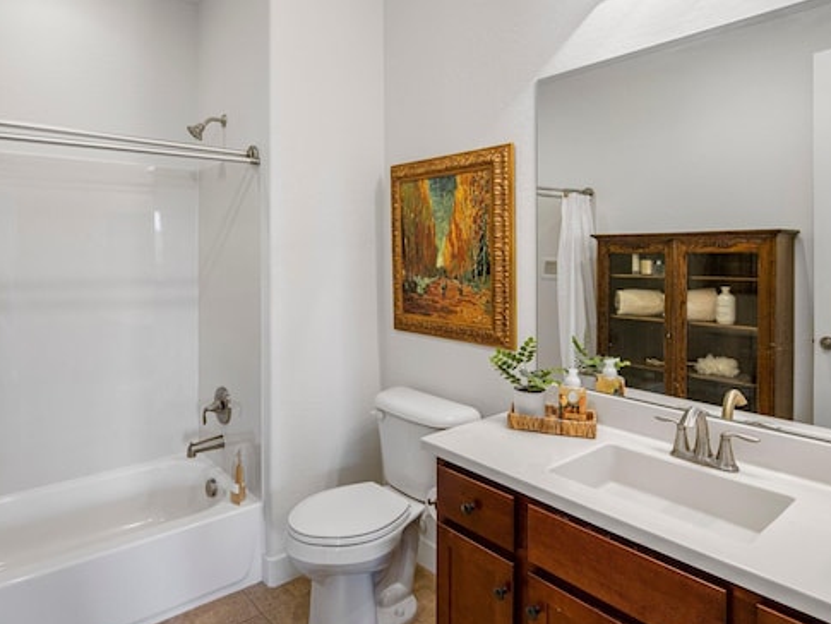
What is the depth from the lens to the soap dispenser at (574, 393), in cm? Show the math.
Edges: (571, 368), (573, 420)
True size parallel to the image plane ≈ 16.8 cm
Size in the image = √((573 - 571)² + (420 - 368)²) = 52 px
Focal length ≈ 540 px
Depth = focal length · true size / size in the image = 540 · 16.8 / 52 = 174.5 cm
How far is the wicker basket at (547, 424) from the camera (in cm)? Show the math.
Edges: (507, 425), (597, 425)
True size parallel to the image plane ≈ 28.5 cm
Size in the image = 597 - 507 = 90 px
Depth = focal length · true size / size in the image = 540 · 28.5 / 90 = 171.0 cm
